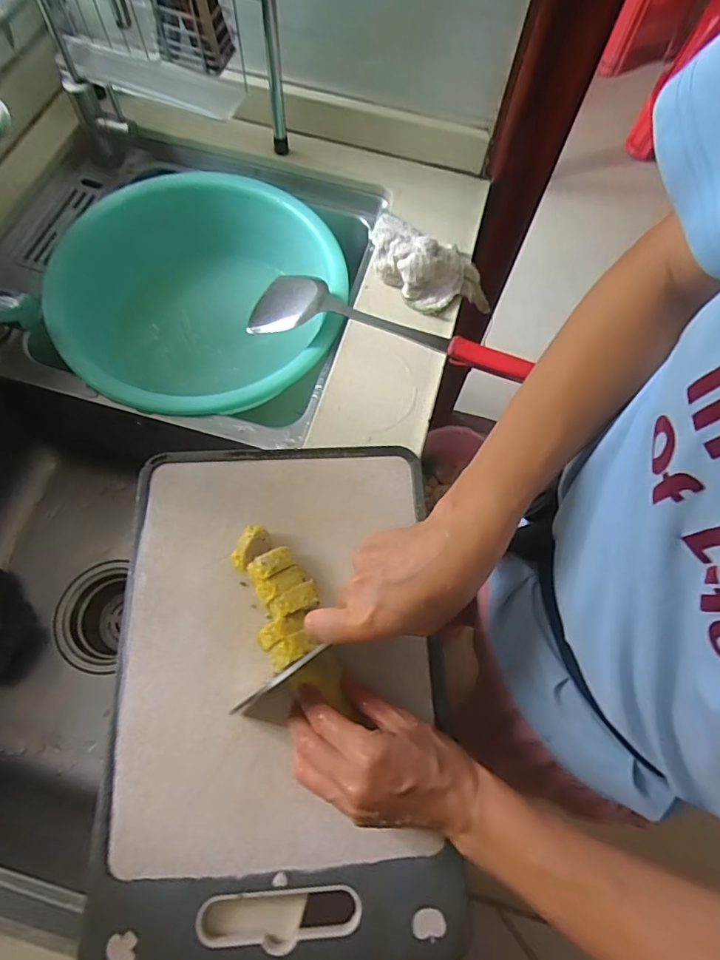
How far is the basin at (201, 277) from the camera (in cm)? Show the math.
Opposite edges: (40, 292), (348, 292)
Real size ≈ 39.0 cm
Apparent size = 348 - 40 = 308 px
Focal length ≈ 490 px
Depth = focal length × real size / apparent size = 490 × 39.0 / 308 = 62.0 cm
